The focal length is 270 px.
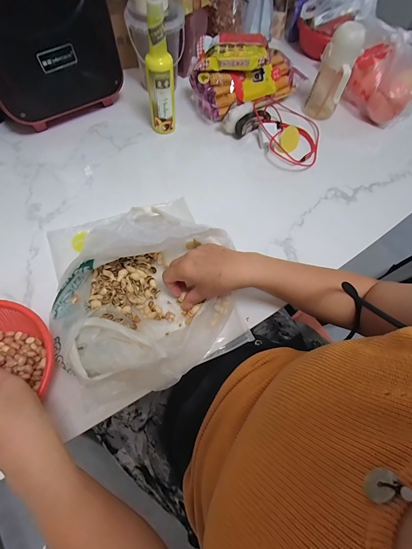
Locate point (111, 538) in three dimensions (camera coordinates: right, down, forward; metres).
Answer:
(-0.085, 0.238, 0.246)

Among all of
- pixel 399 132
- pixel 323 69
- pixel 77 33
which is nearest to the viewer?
pixel 77 33

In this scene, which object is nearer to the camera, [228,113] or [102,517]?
[102,517]

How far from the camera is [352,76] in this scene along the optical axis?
0.658 meters

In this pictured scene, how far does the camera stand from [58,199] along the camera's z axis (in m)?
0.515

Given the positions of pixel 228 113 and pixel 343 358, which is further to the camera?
pixel 228 113

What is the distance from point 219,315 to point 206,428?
15.0cm

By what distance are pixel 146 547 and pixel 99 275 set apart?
325 mm

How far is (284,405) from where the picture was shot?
0.259 metres

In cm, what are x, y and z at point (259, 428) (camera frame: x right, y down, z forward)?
(5.1, 14.6, 25.8)

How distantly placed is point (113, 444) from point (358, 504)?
0.477 metres

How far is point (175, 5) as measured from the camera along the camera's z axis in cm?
57.9

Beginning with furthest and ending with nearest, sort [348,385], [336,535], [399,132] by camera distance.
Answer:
[399,132] > [348,385] > [336,535]

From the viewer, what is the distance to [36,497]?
0.768ft

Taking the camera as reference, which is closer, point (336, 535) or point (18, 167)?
point (336, 535)

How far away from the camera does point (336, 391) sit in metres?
0.236

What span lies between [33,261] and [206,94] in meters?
0.494

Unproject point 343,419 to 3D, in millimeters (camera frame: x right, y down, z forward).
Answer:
(108, 114, 216)

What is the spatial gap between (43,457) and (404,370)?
1.024 feet

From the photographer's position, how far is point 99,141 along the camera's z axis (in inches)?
23.39

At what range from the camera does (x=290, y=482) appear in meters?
0.204

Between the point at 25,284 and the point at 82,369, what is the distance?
0.197 m

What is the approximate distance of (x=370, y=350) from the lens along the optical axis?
0.805ft
